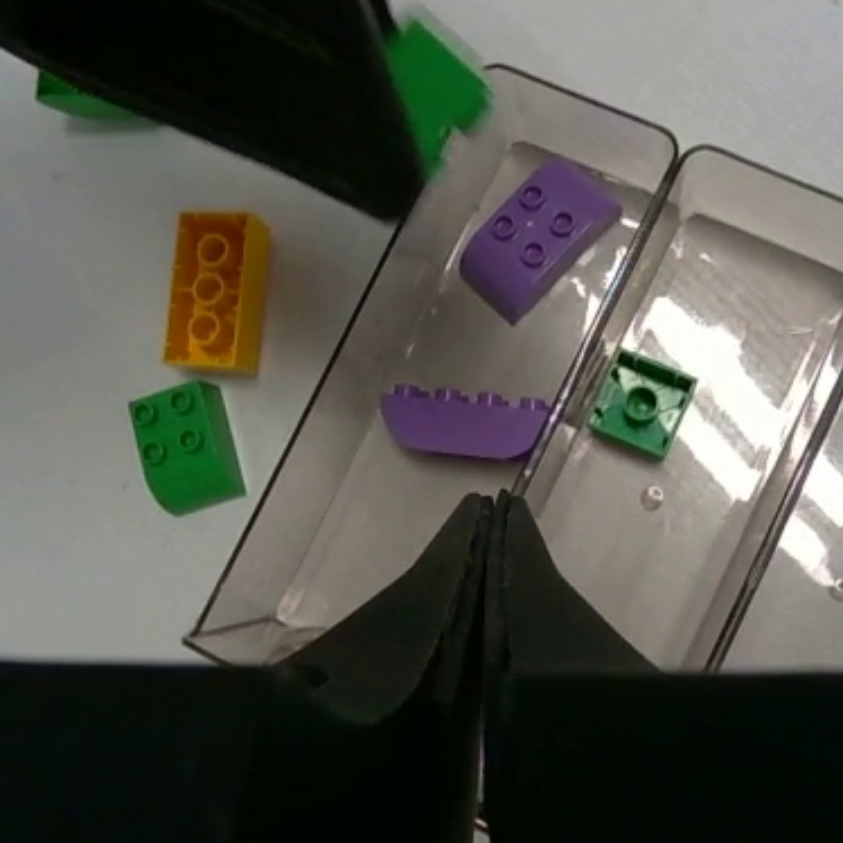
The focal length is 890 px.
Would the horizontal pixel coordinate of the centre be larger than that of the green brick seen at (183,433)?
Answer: yes
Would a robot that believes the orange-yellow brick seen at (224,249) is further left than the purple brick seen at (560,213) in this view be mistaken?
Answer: no
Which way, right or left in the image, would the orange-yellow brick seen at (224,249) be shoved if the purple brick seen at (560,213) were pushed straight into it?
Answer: left
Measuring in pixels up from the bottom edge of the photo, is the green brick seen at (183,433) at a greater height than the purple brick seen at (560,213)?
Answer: no
